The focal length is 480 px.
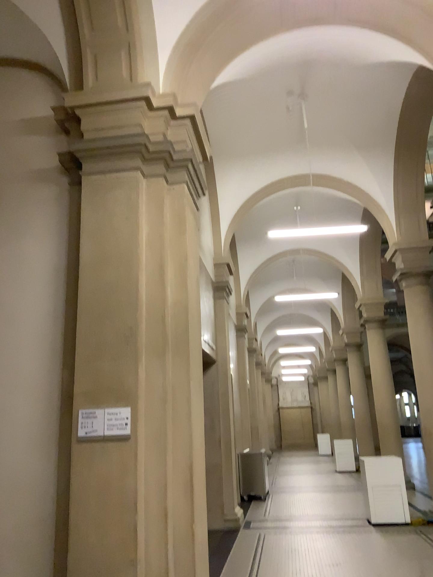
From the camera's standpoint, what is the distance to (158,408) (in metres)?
3.96

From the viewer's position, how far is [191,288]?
15.3 feet

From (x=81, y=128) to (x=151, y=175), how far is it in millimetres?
842

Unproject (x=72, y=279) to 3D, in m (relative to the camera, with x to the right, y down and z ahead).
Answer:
(-1.35, -0.07, 4.50)

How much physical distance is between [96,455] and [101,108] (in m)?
3.14

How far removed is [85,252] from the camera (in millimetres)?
4246

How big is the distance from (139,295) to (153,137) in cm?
158

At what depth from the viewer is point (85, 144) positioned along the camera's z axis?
4.50 m

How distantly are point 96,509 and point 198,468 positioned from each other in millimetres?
857

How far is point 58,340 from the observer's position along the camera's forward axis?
4.37 meters

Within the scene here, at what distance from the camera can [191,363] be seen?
4391 mm

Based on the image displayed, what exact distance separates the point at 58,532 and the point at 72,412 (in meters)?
0.90

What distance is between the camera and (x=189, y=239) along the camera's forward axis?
15.8 ft

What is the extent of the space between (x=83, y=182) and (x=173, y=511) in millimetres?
2960

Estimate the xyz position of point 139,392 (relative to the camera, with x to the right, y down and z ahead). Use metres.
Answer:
(-0.63, 0.85, 3.89)

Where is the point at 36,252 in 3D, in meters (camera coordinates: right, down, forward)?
(-1.74, -0.33, 4.62)

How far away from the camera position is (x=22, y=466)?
4.09 m

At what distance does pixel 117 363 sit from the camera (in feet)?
12.9
